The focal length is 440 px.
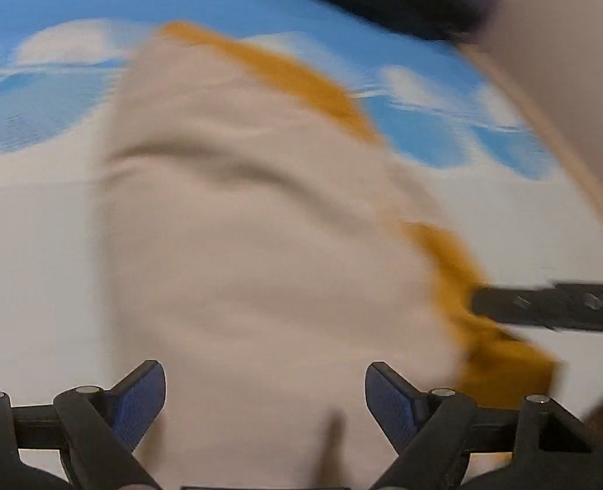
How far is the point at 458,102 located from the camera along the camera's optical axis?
2.641 feet

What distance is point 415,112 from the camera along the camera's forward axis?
682 millimetres

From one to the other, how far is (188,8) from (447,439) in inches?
28.64

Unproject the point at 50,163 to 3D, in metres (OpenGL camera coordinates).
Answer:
(-0.214, 0.073, -0.325)

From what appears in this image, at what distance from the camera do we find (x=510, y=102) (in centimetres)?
96.3

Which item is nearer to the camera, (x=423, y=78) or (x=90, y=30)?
(x=90, y=30)

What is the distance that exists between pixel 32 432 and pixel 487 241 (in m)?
0.548

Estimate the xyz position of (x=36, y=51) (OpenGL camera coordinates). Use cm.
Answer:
(-32.0, 24.4, -42.6)

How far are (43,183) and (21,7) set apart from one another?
40.0 cm

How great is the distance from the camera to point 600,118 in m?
1.090

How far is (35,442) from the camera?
77mm

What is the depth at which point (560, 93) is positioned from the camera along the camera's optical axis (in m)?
1.197

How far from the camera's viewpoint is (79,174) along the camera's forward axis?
0.328 m

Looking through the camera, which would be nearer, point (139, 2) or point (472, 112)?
point (139, 2)

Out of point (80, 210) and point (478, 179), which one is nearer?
point (80, 210)

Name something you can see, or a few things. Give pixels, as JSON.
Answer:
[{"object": "garment", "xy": [258, 224]}]

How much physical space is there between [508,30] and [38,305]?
1.630 metres

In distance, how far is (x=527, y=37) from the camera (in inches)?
49.19
